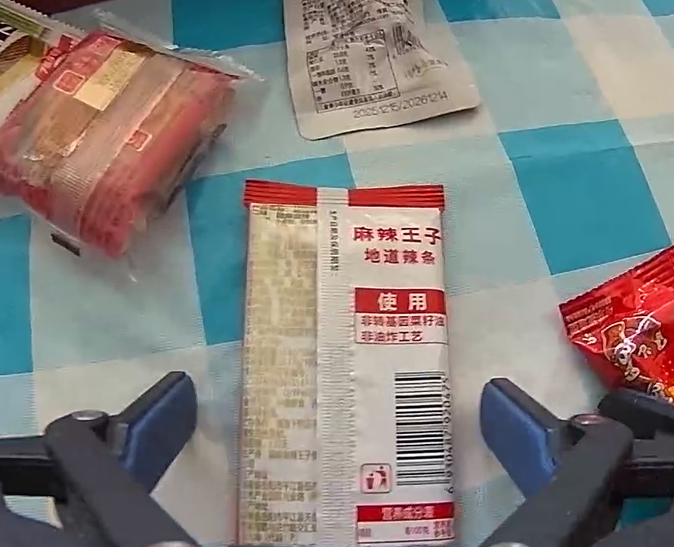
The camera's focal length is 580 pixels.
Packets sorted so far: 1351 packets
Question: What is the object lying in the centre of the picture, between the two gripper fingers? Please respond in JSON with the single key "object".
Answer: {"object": "white and red snack packet"}

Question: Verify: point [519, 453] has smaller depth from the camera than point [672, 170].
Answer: yes

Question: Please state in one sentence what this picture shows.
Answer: The picture shows a robotic gripper positioned around a packaged snack on a checkered cloth, with other packets lying nearby.

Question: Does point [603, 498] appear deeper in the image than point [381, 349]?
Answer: no

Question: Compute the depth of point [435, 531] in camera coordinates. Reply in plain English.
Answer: In camera coordinates, point [435, 531] has a depth of 0.144 m.

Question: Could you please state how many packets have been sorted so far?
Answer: So far, 1351 packets have been sorted.

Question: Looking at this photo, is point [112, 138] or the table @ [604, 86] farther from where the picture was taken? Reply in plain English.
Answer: Of point [112, 138] and the table @ [604, 86], the camera is farther from the table @ [604, 86].

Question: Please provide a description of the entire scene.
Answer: Several packaged snacks lie on a blue and white checkered cloth, with a white and red packet bearing Chinese text and a barcode in the centre. A clear and red package is at the upper left, a pale packet printed with text is at the top, and a shiny red wrapper is at the right. Two dark gripper fingers with blue pads extend into view from the lower left and lower right.

